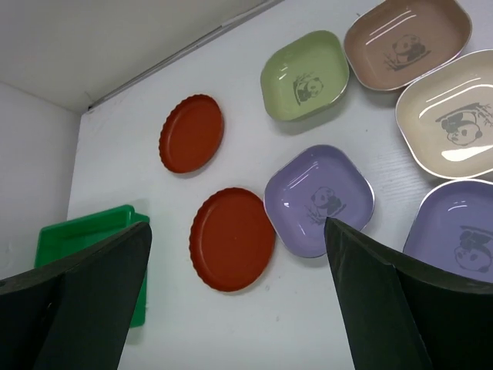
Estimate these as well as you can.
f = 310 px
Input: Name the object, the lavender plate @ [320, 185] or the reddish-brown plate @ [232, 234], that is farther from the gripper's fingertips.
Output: The reddish-brown plate.
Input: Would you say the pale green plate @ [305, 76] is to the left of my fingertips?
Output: No.
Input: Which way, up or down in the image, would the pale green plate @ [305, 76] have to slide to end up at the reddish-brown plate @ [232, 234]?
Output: Down.
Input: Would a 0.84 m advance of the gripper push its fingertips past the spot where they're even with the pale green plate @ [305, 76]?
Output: Yes.
